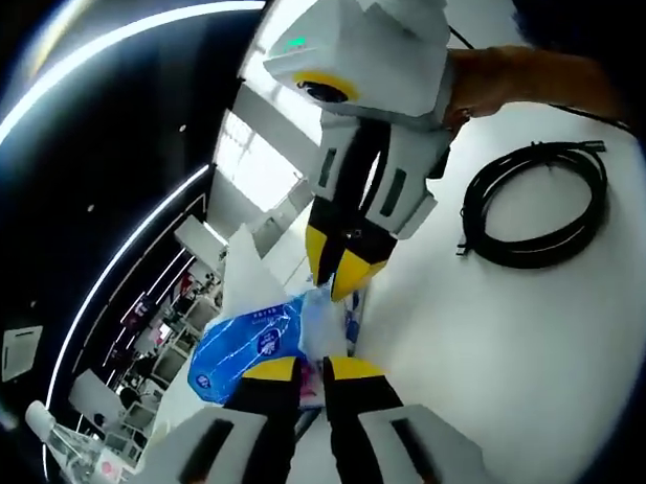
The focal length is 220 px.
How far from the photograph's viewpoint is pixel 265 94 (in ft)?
8.530

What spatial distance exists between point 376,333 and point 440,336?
0.055 metres

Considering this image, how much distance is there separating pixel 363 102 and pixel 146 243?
539.2 centimetres

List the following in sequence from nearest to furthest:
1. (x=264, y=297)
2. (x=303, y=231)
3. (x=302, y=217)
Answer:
(x=264, y=297) → (x=303, y=231) → (x=302, y=217)

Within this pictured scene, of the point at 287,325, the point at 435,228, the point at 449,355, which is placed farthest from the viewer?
the point at 435,228

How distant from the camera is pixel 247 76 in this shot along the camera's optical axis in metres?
2.469

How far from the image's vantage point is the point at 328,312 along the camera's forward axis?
0.157 metres

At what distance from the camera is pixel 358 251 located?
0.478 ft

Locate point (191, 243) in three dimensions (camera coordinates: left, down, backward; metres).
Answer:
(3.180, -0.003, -4.688)

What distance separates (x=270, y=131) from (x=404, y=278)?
3.463m

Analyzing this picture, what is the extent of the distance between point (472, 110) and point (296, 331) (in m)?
0.179

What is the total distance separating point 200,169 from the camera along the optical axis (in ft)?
13.452

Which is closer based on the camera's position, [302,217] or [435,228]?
[435,228]

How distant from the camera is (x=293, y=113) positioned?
266.8cm

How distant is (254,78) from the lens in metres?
2.449

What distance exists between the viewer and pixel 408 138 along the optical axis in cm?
10.2

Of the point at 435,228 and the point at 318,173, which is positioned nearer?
the point at 318,173

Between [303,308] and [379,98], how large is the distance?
12.8 cm

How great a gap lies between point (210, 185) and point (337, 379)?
5.819 metres

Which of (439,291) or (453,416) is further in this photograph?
(439,291)

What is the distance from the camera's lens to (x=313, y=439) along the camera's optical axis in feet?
0.351

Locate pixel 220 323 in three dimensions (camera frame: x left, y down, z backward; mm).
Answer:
(82, 64, -154)

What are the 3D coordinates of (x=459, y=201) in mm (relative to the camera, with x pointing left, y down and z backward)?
(-135, -42, -188)
